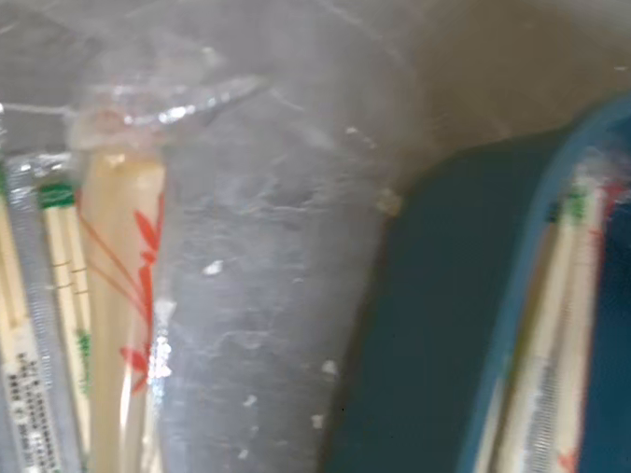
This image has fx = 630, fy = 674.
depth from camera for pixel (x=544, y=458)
9.6in
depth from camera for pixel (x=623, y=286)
11.8in
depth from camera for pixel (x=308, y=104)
8.7in
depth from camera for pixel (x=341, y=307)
9.1in
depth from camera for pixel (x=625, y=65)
11.9in
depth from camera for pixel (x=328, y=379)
9.0in
